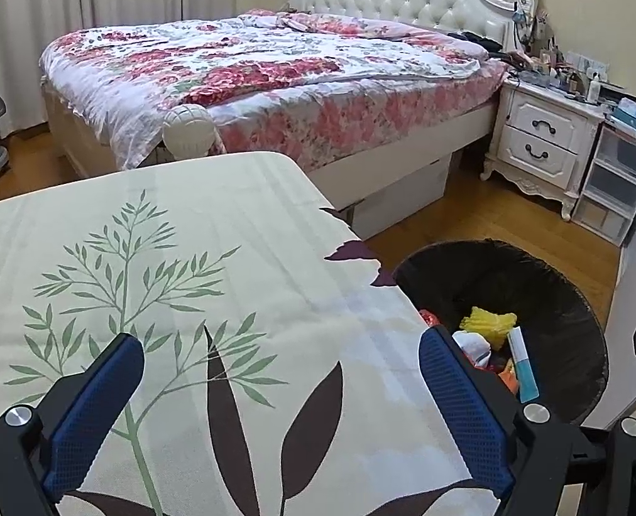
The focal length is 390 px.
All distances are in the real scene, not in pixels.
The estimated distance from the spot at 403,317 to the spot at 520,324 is 11.2 inches.
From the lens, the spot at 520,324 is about 18.1 inches away.
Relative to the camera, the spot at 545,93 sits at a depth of 56.4 inches.
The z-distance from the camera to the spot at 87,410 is 3.0 inches.
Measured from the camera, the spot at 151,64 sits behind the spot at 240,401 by 26.7 inches.
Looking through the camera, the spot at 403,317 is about 10.9 inches away.
